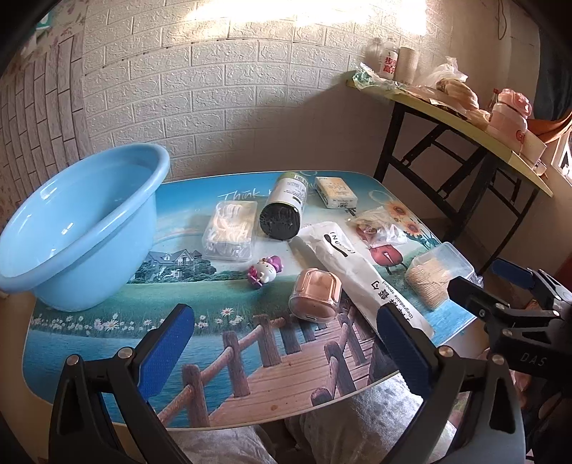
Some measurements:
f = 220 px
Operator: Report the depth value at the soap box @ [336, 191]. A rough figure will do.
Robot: 31 centimeters
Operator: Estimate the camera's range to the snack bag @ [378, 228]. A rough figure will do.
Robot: 27 centimeters
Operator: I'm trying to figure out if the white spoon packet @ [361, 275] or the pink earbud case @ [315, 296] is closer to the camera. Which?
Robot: The pink earbud case
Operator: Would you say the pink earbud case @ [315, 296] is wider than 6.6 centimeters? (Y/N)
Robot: N
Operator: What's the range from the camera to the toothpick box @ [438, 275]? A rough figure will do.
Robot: 21 centimeters
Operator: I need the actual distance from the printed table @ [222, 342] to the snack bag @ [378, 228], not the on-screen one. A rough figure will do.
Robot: 23 centimeters
